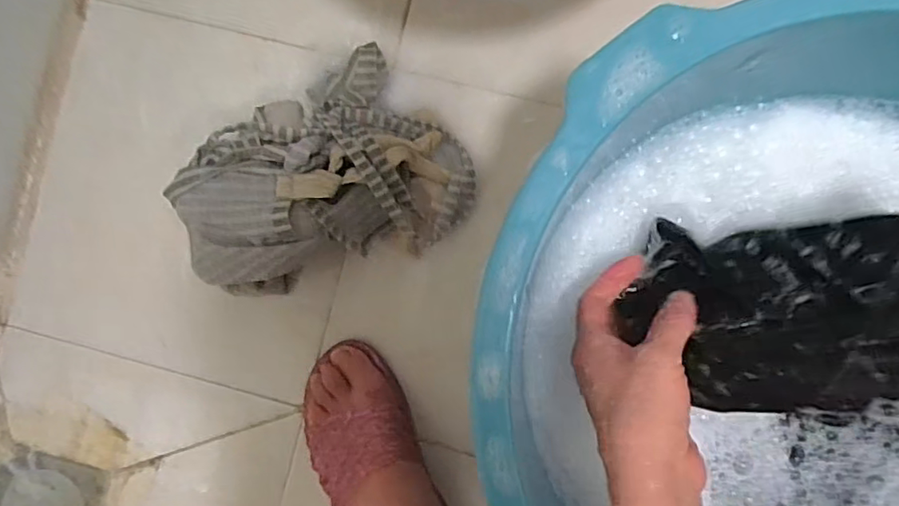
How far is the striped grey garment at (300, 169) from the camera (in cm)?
45.4
